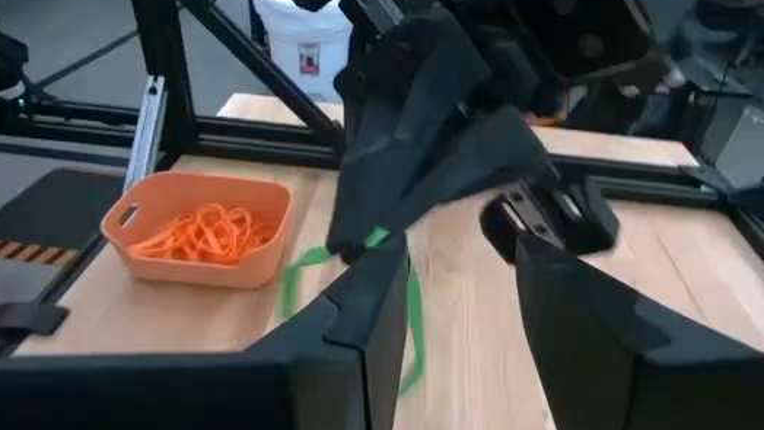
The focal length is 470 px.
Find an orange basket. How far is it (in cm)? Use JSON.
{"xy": [166, 197], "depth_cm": 47.0}
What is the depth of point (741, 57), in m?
3.466
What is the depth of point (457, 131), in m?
0.170
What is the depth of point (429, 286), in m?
0.469
